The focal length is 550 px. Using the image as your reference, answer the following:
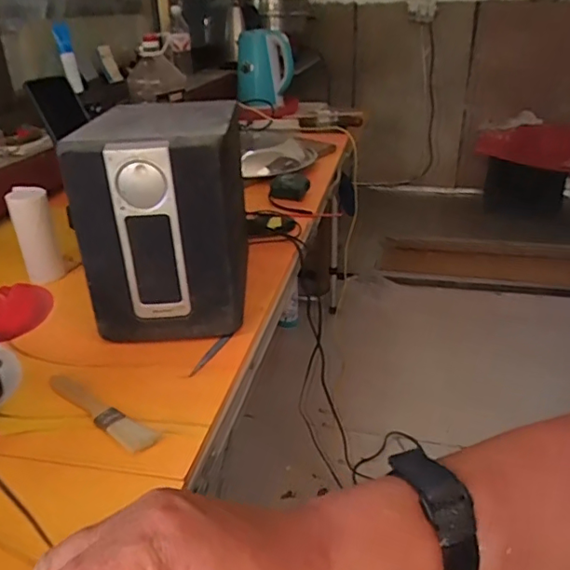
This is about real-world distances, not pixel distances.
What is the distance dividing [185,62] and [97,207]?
4.886ft

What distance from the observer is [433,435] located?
1628 millimetres

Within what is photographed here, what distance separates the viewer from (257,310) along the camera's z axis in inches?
26.28

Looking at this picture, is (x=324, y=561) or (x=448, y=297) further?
(x=448, y=297)

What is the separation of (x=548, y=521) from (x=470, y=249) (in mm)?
1722

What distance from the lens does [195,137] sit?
1.701 ft

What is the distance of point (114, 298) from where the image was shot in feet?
1.931

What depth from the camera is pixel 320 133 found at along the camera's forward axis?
4.678 ft

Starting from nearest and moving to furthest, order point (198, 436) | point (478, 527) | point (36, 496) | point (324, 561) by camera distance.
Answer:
point (324, 561) < point (478, 527) < point (36, 496) < point (198, 436)

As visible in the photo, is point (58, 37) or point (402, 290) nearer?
point (58, 37)

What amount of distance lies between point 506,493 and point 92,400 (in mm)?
382

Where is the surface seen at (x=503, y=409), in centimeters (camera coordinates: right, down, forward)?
(64.4, 36.7, 161.2)

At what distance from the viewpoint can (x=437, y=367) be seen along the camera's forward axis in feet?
5.386

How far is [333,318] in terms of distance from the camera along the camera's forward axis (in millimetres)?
1676

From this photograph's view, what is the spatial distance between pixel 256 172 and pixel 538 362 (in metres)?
1.042

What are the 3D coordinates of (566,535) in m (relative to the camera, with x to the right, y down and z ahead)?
(0.143, 0.127, 0.277)

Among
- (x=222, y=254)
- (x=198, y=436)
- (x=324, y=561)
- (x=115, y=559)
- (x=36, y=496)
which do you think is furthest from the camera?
(x=222, y=254)

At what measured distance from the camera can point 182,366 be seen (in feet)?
1.939

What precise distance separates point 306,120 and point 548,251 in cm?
96.0

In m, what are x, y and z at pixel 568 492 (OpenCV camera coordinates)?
(0.147, 0.107, 0.282)

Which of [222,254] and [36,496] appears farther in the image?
[222,254]

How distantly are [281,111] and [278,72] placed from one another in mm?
228

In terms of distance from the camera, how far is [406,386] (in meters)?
1.639
